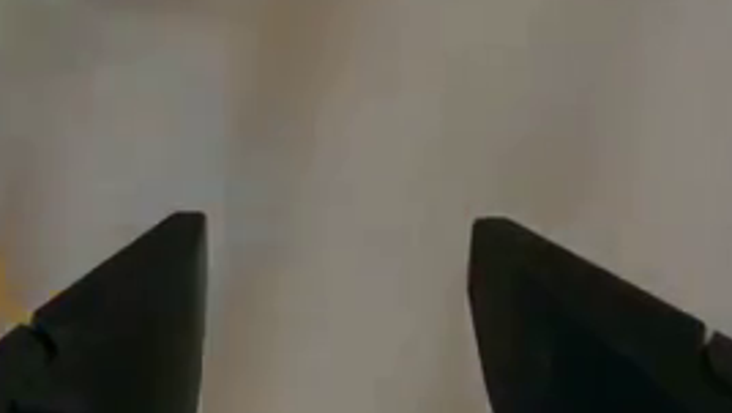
Between pixel (58, 97) and pixel (359, 400), the object deeper in the scene is pixel (359, 400).
Of pixel (189, 326) and pixel (118, 181), nearest the camera position is pixel (189, 326).
Pixel (206, 9) and pixel (697, 127) differ in depth, and the closer of them is pixel (206, 9).
The vector from pixel (206, 9) to pixel (189, 326) has a length of 0.164 m.
The distance from the camera to pixel (381, 157) comes out to 0.263 m.
From pixel (58, 97) to pixel (381, 157) it is 0.095 m.
The estimated distance from pixel (697, 127) to pixel (118, 181) is 0.174 m.
